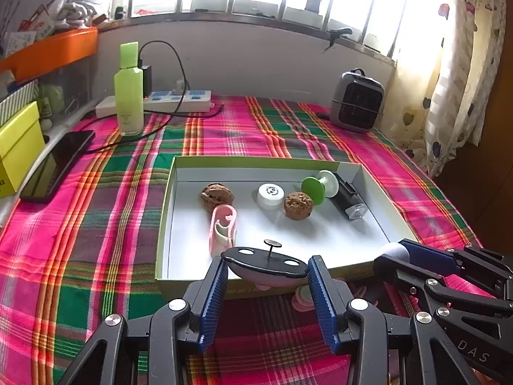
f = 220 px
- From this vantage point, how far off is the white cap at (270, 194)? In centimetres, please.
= 22.8
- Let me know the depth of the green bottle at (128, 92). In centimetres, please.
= 26.1
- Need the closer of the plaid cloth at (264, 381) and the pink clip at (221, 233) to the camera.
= plaid cloth
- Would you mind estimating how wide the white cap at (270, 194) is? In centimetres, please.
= 2.6
